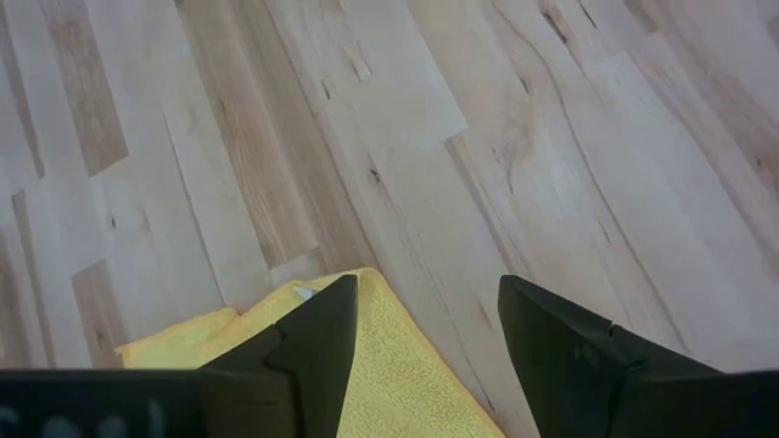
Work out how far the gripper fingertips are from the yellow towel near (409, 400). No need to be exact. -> About 18cm.
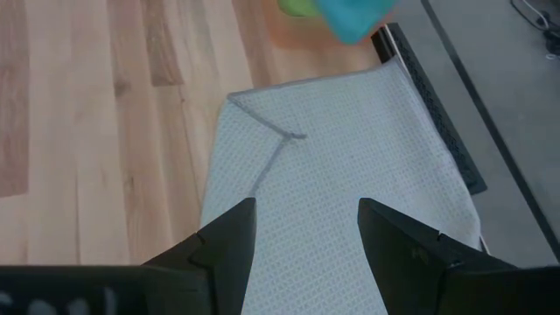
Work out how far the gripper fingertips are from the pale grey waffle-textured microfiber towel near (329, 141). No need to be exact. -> About 29cm.
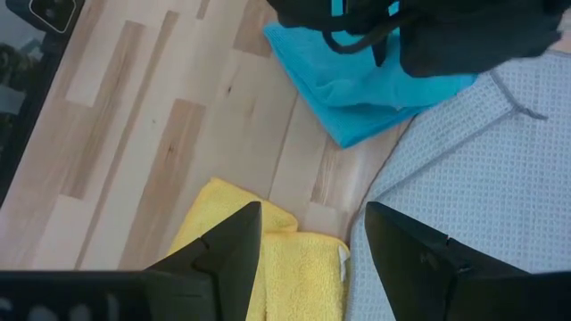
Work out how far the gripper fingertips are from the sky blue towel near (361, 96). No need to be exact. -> About 20cm.
